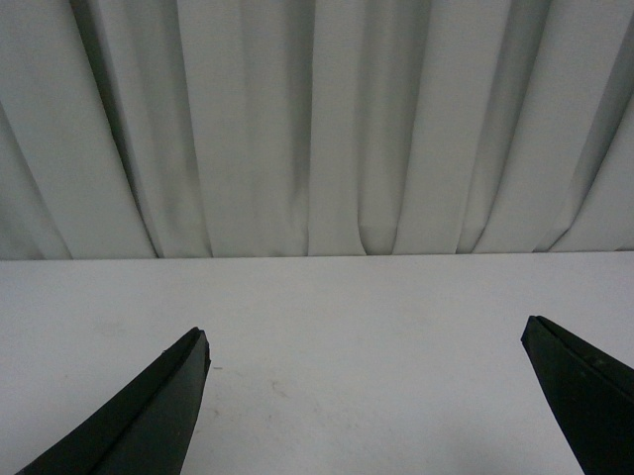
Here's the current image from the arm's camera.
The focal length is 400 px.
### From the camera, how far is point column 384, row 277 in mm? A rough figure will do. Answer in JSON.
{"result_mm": 557}

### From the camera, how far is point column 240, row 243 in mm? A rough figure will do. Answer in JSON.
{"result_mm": 580}

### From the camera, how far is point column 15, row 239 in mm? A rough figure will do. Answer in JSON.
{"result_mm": 579}

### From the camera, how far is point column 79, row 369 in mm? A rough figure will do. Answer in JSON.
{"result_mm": 422}

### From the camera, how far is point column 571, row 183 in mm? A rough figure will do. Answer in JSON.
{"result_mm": 511}

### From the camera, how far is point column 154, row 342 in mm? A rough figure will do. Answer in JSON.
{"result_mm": 454}

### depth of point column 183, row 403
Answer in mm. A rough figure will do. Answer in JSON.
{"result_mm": 89}

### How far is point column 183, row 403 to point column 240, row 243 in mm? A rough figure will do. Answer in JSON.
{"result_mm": 499}

